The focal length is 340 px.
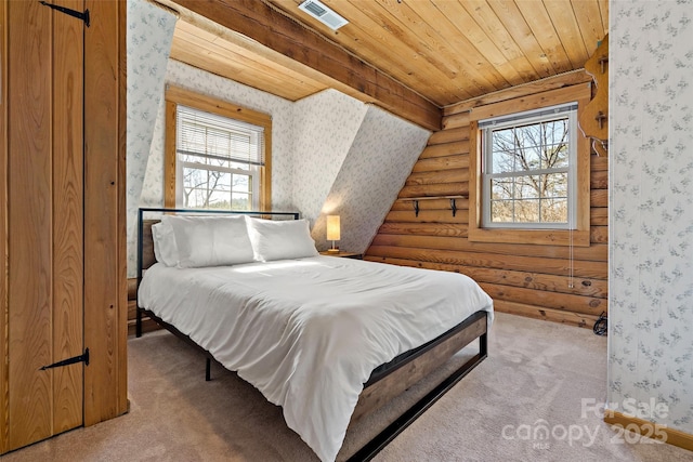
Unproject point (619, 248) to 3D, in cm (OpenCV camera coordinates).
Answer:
(138, 9, 171)

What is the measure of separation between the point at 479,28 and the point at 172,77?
2.67 meters

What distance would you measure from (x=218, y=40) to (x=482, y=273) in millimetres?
3504

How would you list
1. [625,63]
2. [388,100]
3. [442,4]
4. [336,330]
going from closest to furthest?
[336,330] → [625,63] → [442,4] → [388,100]

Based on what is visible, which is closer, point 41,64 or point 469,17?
point 41,64

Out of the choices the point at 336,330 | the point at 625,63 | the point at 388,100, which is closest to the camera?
the point at 336,330

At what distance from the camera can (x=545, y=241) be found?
3424mm

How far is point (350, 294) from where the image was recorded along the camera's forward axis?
1.79 meters

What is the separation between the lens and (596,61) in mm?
2002

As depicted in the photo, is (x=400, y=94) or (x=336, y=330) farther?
(x=400, y=94)

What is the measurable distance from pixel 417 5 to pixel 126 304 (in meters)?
2.53

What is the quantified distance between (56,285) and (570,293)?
3.96m

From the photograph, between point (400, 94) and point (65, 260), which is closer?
point (65, 260)

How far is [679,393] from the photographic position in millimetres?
1561

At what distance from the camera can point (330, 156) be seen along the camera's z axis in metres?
3.77

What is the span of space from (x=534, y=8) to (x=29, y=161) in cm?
302

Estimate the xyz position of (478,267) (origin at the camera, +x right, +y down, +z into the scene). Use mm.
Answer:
(1532, 429, 3934)

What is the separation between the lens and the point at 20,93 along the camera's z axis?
1.44 m

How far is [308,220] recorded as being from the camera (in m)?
4.18

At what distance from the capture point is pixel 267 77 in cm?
347

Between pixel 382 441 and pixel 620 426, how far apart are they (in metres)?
1.22

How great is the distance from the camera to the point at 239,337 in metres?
1.74

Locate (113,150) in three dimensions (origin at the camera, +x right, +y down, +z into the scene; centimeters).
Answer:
(-117, -40, 169)
